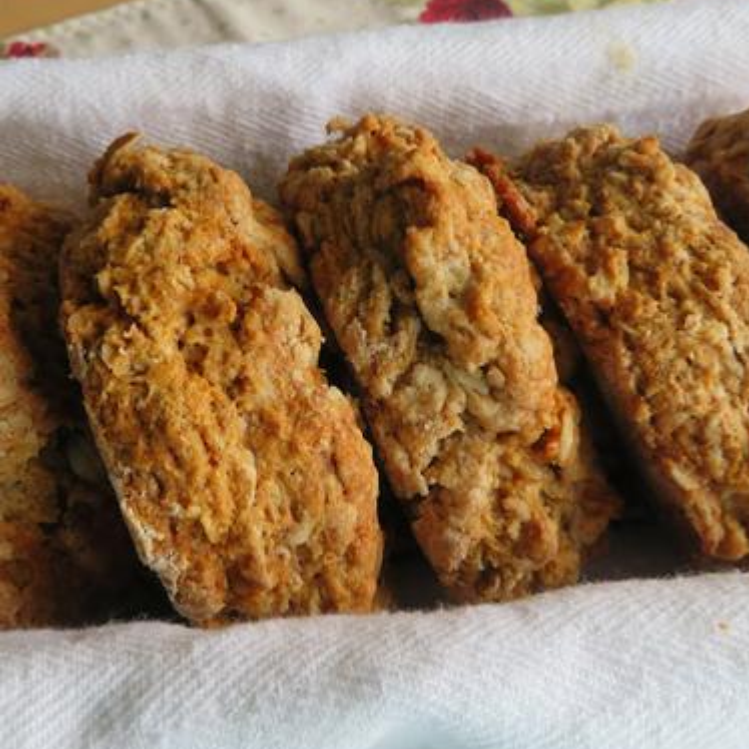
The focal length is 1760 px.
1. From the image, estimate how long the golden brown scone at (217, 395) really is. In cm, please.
6.8 cm.
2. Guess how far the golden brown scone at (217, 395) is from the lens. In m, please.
0.234 m.
